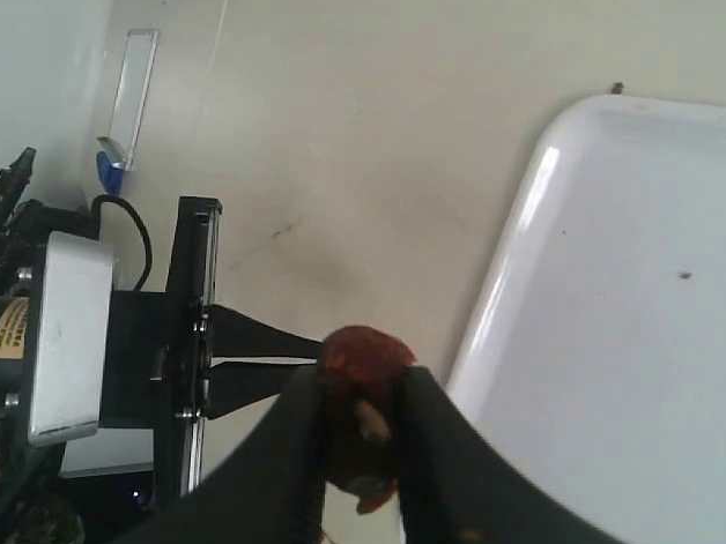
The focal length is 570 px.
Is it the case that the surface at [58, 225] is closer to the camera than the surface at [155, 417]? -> no
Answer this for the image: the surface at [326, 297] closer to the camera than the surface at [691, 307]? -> no
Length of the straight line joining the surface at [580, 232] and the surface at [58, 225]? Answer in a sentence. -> Between the surface at [580, 232] and the surface at [58, 225], the distance is 1.282m.
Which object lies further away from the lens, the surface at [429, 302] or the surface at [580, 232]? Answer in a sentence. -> Looking at the surface at [429, 302] and the surface at [580, 232], the one further back is the surface at [429, 302].
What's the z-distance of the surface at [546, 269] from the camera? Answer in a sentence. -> The distance between the lens and the surface at [546, 269] is 0.266m.
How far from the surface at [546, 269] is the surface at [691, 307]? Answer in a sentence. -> The Euclidean distance from the surface at [691, 307] to the surface at [546, 269] measures 0.067m.
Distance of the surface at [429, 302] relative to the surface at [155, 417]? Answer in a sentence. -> The distance of the surface at [155, 417] from the surface at [429, 302] is about 0.161m.
